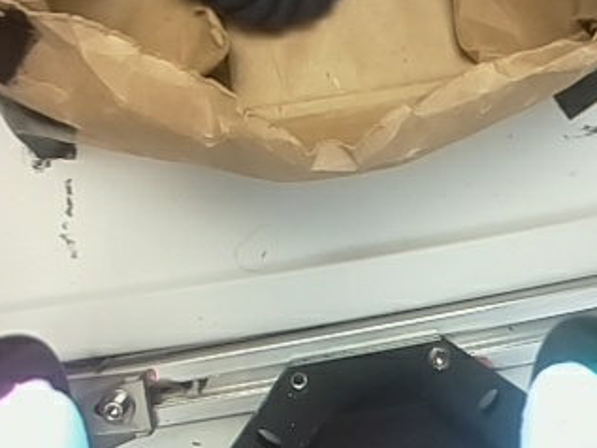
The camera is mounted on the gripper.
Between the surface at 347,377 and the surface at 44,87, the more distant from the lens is the surface at 347,377.
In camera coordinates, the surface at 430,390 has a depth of 28 cm.
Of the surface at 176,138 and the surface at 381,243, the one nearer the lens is the surface at 176,138.
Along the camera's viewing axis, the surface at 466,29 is 26 cm out.
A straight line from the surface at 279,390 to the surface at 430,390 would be 7 cm long.
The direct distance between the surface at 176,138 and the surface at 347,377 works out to 16 cm.
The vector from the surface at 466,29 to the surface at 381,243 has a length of 10 cm.
